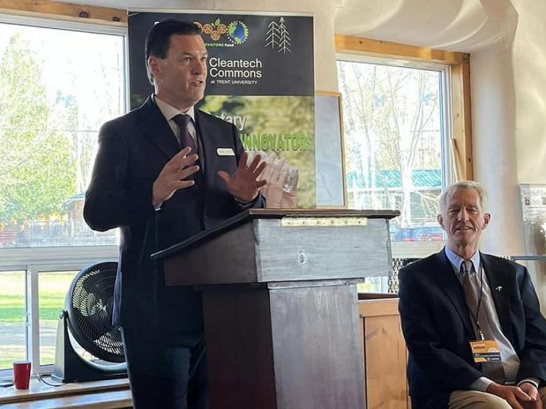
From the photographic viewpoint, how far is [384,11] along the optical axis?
417 centimetres

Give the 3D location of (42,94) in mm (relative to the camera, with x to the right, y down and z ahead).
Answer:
(-1072, -511, 3575)

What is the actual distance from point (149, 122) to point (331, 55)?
222cm

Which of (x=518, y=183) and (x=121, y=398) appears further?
(x=518, y=183)

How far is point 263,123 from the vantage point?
3.27 meters

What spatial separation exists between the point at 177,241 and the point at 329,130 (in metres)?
2.33

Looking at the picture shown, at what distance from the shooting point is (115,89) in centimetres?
372

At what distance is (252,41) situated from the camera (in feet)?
10.8

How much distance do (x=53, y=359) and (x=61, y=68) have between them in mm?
1360

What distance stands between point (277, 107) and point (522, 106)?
2.03 m

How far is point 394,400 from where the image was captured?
338 cm

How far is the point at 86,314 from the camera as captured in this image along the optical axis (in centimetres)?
309

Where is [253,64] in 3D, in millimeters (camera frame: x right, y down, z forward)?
(-83, -601, 3283)

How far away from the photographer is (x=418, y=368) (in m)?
2.74

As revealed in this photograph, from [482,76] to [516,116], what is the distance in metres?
0.36

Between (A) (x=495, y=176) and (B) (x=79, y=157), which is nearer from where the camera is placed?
(B) (x=79, y=157)

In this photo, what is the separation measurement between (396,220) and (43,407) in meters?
2.51

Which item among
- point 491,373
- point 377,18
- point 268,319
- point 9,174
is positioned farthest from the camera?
point 377,18

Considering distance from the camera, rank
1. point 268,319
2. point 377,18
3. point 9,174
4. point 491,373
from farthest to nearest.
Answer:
1. point 377,18
2. point 9,174
3. point 491,373
4. point 268,319

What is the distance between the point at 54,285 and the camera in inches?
140

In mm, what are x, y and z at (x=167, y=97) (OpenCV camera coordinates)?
(-255, -258, 1845)

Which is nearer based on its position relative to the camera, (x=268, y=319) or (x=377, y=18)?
(x=268, y=319)

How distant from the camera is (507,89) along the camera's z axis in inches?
183
